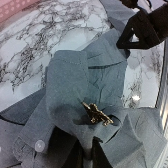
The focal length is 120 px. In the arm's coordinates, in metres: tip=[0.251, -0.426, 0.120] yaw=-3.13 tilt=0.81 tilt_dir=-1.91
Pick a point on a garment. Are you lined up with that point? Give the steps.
Garment: pixel (74, 77)
Where the gripper would land if lowered vertically: (66, 132)
Offset right in the image: about -0.005 m (as if seen from straight overhead; perspective puts the point's pixel right of the landing spot)
Offset up in the image: about 0.070 m
Image right, in the arm's axes = (cos(yaw), sin(yaw)) = (cos(-3.13), sin(-3.13)) = (-1.000, -0.012)
Image up, in the arm's axes = (-sin(yaw), cos(yaw)) = (0.012, -1.000)
Move = offset right * image right + offset up * image up = -0.005 * (-1.000, -0.012) + 0.070 * (0.012, -1.000) = (0.006, -0.070) m
Target = tip + move = (0.251, -0.426) + (0.006, -0.070) = (0.257, -0.496) m
Length of the move = sqrt(0.006^2 + (-0.070)^2) = 0.070 m
Lined up (within 0.02 m)? 0.070 >= 0.02, so no
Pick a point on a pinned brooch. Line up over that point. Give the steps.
Pinned brooch: pixel (97, 114)
Where the gripper would land if lowered vertically: (66, 132)
Offset right in the image: about 0.008 m
Offset up in the image: about 0.026 m
Image right, in the arm's axes = (cos(yaw), sin(yaw)) = (cos(-3.13), sin(-3.13)) = (-1.000, -0.012)
Image up, in the arm's axes = (-sin(yaw), cos(yaw)) = (0.012, -1.000)
Move = offset right * image right + offset up * image up = 0.008 * (-1.000, -0.012) + 0.026 * (0.012, -1.000) = (-0.008, -0.026) m
Target = tip + move = (0.251, -0.426) + (-0.008, -0.026) = (0.243, -0.452) m
Length of the move = sqrt((-0.008)^2 + (-0.026)^2) = 0.027 m
Lined up before moving (within 0.02 m)? 0.027 >= 0.02, so no
